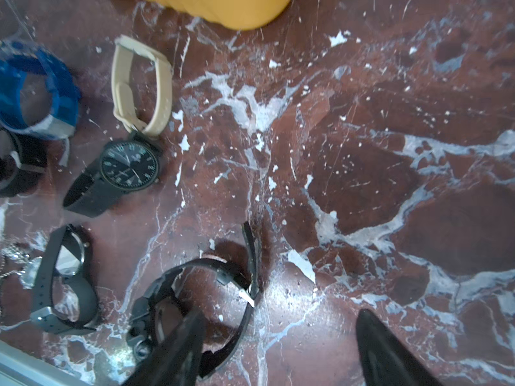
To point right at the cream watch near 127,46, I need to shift 0.111 meters left and 0.108 meters up.
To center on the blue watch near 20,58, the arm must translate left.
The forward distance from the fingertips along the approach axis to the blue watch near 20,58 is 0.154 meters.
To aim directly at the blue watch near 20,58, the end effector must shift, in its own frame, up.
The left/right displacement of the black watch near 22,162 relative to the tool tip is 0.235 meters left.
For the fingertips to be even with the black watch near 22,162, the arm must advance 0.125 meters.
